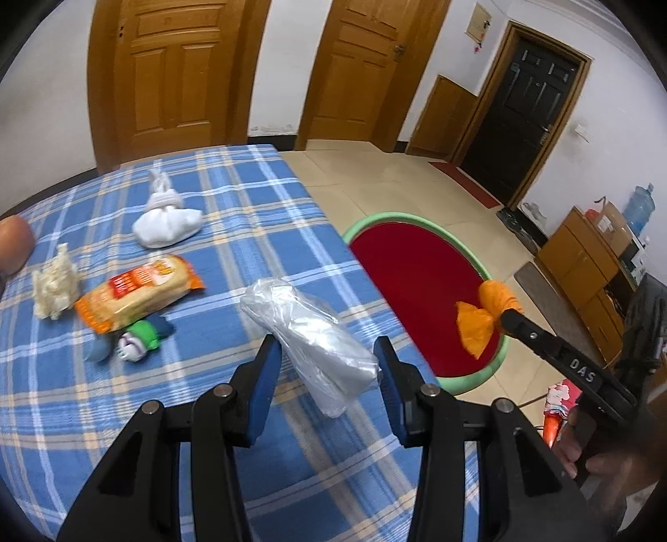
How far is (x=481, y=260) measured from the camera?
1333mm

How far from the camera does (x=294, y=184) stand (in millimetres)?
307

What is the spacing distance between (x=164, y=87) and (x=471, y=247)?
2.120 m

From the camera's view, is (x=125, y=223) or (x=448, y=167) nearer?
(x=125, y=223)

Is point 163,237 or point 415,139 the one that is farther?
point 415,139

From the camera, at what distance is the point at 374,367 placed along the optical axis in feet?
0.332

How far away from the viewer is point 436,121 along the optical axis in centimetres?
199.0

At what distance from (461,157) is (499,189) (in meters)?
0.582

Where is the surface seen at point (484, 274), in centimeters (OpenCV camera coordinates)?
(22.1, -0.2, 32.2)

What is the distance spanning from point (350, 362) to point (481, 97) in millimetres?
2999

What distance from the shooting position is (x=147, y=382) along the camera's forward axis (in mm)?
131

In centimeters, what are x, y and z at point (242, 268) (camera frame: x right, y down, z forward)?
(-7.5, -0.6, 21.1)

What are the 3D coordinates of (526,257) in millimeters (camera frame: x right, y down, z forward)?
(1518, -145, 1561)

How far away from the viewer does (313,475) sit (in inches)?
4.84

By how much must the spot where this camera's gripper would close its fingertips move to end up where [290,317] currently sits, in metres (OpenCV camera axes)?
(-0.016, -0.018, -0.025)

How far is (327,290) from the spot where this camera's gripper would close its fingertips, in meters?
0.090

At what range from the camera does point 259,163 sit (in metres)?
0.327

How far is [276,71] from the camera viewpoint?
110.2 cm

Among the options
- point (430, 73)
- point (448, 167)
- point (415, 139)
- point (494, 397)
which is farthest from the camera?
point (448, 167)

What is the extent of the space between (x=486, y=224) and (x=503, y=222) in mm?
336

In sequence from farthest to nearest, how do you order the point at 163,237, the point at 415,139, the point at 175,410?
1. the point at 415,139
2. the point at 163,237
3. the point at 175,410

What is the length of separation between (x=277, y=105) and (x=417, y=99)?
1227mm

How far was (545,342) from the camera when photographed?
131mm

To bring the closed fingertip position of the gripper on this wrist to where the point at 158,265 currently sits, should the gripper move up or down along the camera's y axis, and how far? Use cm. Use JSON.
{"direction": "up", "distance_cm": 4.3}

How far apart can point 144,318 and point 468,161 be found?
309.5 centimetres

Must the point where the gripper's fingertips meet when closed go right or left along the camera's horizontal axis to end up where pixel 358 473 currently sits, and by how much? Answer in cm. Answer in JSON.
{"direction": "right", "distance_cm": 1.8}

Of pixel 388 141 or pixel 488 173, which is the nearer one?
pixel 388 141
